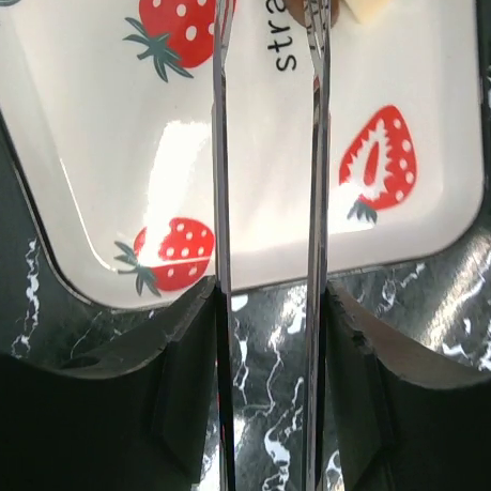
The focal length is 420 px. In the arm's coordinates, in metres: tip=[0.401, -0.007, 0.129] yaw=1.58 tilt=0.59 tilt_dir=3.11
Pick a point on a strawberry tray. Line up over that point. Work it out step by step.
Strawberry tray: pixel (98, 62)
Going straight down, the gripper lands at: (269, 220)
Gap right in the picture: about -0.094 m
Gap up in the picture: about 0.089 m
Picture right, in the arm's axes = (cos(yaw), sin(yaw)) = (cos(1.58), sin(1.58)) = (-0.009, 1.000)
Picture up, in the arm's axes = (-sin(yaw), cos(yaw)) = (-1.000, -0.009)
Move = gap right * picture right + gap up * picture up = -0.094 * (-0.009, 1.000) + 0.089 * (-1.000, -0.009) = (-0.088, -0.095) m
Goal = tip + move = (0.401, -0.007) + (-0.088, -0.095) = (0.313, -0.102) m
Length of the move = sqrt((-0.088)^2 + (-0.095)^2) = 0.129 m
Already lined up (within 0.02 m)? 0.129 >= 0.02, so no
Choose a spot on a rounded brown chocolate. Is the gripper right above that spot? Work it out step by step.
Rounded brown chocolate: pixel (293, 4)
Going straight down, the gripper lands at: (269, 220)
Gap right in the picture: about 0.011 m
Gap up in the picture: about 0.118 m
Picture right, in the arm's axes = (cos(yaw), sin(yaw)) = (cos(1.58), sin(1.58)) = (-0.009, 1.000)
Picture up, in the arm's axes = (-sin(yaw), cos(yaw)) = (-1.000, -0.009)
Move = gap right * picture right + gap up * picture up = 0.011 * (-0.009, 1.000) + 0.118 * (-1.000, -0.009) = (-0.118, 0.010) m
Goal = tip + move = (0.401, -0.007) + (-0.118, 0.010) = (0.283, 0.003) m
Length of the move = sqrt((-0.118)^2 + 0.010^2) = 0.118 m
Lined up (within 0.02 m)? 0.118 >= 0.02, so no
